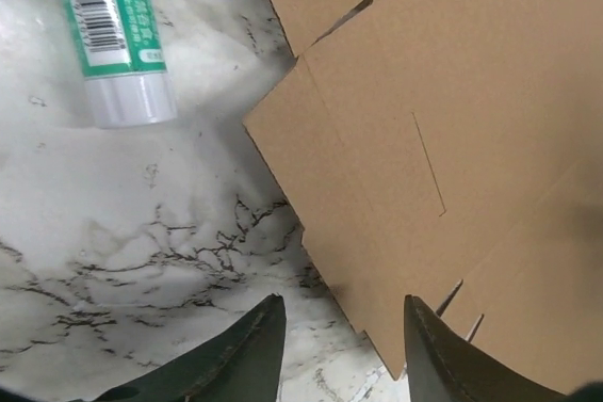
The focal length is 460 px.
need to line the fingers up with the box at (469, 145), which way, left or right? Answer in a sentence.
I'd say right.
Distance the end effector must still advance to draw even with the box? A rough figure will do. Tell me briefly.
Looks like 8 cm.
